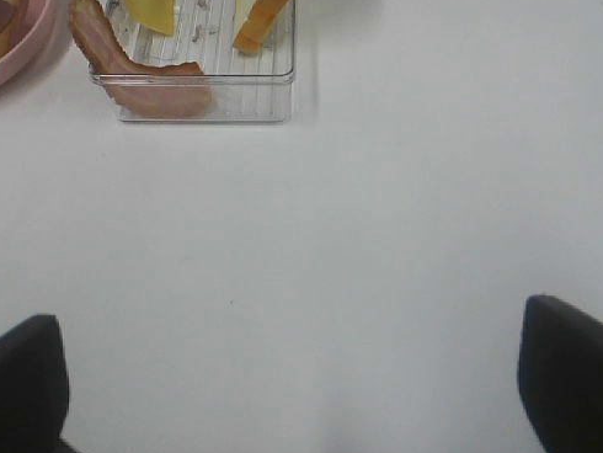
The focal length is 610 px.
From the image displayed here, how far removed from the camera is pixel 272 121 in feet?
1.394

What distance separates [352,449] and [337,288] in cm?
8.7

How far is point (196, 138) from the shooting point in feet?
1.372

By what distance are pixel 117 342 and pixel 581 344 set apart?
28.8cm

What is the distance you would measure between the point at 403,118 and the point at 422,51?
7.0 cm

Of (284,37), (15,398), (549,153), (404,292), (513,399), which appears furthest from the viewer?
(284,37)

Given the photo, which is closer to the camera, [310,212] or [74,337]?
[74,337]

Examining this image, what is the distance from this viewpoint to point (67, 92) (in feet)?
1.432

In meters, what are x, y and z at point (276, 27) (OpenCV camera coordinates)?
(-0.019, -0.152, 0.461)

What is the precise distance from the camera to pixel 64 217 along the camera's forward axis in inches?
15.14

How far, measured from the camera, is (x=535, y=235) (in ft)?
1.256

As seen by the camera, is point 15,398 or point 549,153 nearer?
point 15,398

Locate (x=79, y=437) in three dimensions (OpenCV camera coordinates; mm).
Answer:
(-113, 107, 319)

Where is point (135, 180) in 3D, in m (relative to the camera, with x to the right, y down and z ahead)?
(-0.109, -0.030, 0.399)

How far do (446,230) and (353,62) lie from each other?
15.4cm

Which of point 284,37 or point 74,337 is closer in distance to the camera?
point 74,337

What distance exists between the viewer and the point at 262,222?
1.262 feet

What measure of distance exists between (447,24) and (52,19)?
307mm

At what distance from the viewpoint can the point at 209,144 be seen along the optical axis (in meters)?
0.415

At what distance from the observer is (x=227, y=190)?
396 millimetres

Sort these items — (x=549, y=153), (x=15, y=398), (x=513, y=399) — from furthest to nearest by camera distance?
(x=549, y=153), (x=513, y=399), (x=15, y=398)

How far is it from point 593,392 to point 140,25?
444 mm

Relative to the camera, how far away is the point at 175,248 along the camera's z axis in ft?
1.230
